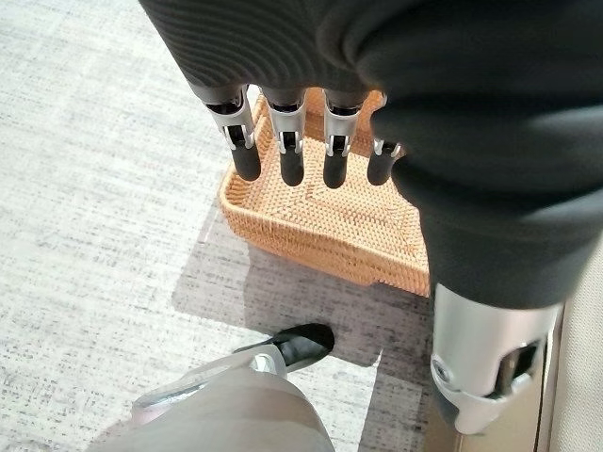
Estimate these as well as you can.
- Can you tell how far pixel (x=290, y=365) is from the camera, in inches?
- I'd estimate 19.4 in.
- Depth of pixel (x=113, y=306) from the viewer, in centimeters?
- About 50.5 cm from the camera.
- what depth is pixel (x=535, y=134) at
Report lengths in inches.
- The depth is 1.6 in.
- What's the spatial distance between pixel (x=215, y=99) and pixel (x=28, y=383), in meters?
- roughly 0.608 m
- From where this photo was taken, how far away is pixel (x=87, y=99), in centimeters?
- Roughly 60.8 cm from the viewpoint.
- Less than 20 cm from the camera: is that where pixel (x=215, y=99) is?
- yes
